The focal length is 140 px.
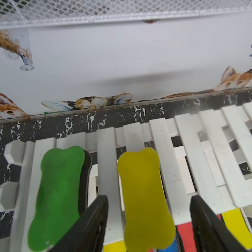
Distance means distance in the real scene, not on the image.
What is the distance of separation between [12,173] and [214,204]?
0.521 meters

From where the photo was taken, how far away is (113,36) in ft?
1.056

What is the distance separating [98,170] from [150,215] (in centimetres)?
6.8

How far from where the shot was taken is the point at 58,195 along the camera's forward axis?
0.123 meters

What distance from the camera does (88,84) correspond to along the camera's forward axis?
44.5 centimetres

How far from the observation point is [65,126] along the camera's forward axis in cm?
50.1

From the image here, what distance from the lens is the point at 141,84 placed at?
453 mm

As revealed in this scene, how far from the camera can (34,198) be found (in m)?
0.146

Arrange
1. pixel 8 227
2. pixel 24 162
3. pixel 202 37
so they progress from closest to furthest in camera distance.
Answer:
pixel 24 162, pixel 202 37, pixel 8 227

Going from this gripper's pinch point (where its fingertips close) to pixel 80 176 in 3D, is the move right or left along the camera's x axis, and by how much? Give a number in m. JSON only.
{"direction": "left", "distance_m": 0.054}

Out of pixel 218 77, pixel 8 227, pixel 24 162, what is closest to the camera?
pixel 24 162

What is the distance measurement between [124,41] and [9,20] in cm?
21.6

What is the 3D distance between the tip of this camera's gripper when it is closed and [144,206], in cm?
1.2

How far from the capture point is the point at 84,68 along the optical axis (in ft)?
1.293

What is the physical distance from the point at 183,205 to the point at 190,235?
137 mm

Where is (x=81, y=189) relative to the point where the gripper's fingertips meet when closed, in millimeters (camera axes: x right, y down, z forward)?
(-52, 0, 31)

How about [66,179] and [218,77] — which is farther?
[218,77]

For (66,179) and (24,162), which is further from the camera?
(24,162)

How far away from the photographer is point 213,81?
45.4 centimetres

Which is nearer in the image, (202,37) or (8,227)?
(202,37)

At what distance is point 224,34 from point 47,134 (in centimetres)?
57.2

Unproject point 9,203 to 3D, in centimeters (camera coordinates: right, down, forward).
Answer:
(-9.7, 6.2, 14.0)

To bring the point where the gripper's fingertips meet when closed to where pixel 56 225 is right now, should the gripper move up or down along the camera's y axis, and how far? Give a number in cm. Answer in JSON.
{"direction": "down", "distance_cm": 1.9}

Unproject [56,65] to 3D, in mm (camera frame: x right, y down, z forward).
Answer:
(-169, -142, 386)

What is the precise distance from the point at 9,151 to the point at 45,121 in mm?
397

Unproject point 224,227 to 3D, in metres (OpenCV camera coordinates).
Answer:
(0.045, 0.044, 0.059)

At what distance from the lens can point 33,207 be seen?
0.469 feet
